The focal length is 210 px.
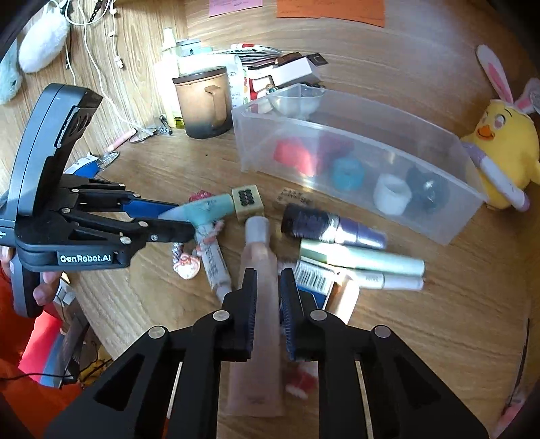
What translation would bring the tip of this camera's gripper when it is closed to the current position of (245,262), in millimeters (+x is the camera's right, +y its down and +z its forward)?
(-15, -10, 11)

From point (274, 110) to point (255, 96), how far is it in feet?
0.379

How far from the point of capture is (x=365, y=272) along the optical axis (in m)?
0.137

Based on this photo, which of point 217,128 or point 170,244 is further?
point 217,128

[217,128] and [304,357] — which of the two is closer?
[304,357]

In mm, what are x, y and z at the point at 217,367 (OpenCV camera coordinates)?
(-16, 46, 54)

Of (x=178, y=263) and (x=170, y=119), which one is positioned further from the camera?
(x=170, y=119)

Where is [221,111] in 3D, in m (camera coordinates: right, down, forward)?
(-0.062, -0.155, 0.254)

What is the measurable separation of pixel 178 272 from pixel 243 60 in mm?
332

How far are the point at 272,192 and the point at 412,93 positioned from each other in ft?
1.074

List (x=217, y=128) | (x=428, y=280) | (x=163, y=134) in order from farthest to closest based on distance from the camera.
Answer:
(x=163, y=134) > (x=217, y=128) > (x=428, y=280)

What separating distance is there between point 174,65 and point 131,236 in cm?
33.2

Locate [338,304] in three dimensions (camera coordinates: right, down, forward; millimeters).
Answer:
(45, 51, 120)

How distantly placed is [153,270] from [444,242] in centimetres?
27.5

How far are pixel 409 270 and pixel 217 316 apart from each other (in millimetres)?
142

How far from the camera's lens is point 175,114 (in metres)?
0.338

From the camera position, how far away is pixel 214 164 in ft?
0.840

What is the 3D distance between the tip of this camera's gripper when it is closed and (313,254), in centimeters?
4.1

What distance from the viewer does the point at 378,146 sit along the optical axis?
13.6 cm

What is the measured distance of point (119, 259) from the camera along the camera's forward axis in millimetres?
97

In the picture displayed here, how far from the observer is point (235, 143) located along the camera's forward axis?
294 millimetres

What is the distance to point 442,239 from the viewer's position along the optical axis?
15.0 centimetres

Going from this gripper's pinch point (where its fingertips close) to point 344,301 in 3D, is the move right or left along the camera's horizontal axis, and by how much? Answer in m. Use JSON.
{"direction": "right", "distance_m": 0.049}

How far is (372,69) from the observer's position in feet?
0.855

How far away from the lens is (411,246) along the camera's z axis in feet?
0.517

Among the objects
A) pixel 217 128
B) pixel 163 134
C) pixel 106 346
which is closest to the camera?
pixel 106 346

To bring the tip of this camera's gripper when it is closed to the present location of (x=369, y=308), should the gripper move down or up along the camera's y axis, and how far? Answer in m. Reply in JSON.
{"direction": "down", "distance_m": 0.024}
